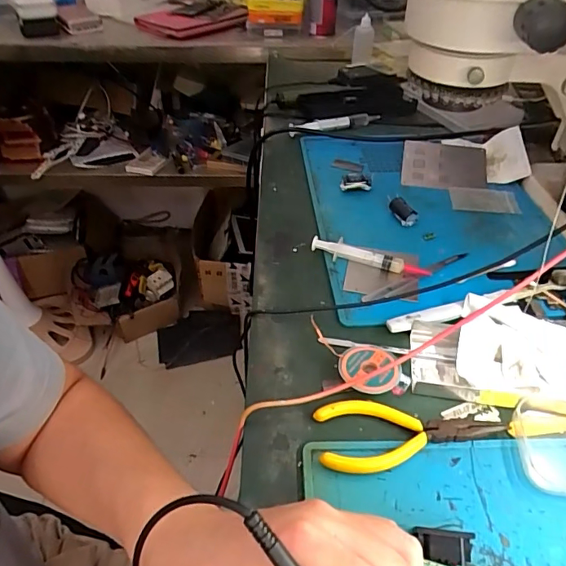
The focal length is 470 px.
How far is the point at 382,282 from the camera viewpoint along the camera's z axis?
0.444 m

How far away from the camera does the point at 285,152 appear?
63.7 cm

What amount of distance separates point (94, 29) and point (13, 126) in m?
0.287

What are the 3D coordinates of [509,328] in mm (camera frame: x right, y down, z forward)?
(178, 36, 369)

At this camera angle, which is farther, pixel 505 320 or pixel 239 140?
pixel 239 140

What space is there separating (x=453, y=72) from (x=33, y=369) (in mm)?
398

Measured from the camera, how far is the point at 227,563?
0.208 meters

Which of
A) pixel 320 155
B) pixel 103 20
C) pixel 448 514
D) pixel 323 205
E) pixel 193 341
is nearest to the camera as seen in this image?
pixel 448 514

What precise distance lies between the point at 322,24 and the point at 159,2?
1.364 ft

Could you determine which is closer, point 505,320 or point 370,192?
point 505,320

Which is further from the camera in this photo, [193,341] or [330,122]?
[193,341]

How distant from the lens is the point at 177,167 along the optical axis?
1.049 metres

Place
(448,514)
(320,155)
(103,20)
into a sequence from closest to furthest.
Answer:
(448,514) → (320,155) → (103,20)

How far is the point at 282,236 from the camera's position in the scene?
1.648ft

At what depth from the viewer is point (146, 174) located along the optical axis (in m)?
1.029

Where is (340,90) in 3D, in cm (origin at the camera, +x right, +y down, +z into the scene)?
(9.0, -30.2, 73.4)

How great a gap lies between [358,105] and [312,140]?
10.9cm

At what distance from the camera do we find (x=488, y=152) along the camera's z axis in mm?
589

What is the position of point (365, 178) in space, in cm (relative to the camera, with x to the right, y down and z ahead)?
(9.7, -12.2, 54.7)

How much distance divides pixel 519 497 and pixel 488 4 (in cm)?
33.2

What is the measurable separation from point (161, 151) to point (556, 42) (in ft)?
3.052

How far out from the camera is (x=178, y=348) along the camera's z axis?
1.316 meters

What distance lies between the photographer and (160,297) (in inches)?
54.44
